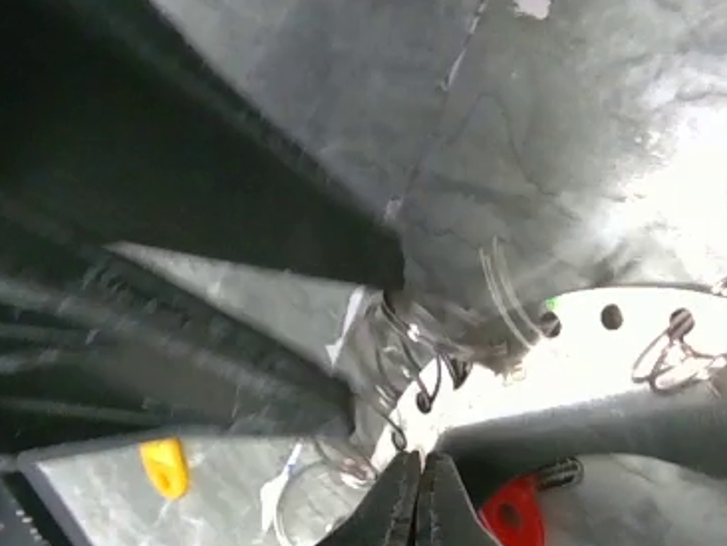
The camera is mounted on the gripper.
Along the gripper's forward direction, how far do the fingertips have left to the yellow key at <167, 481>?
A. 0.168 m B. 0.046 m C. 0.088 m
B
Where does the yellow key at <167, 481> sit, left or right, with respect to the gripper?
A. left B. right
A
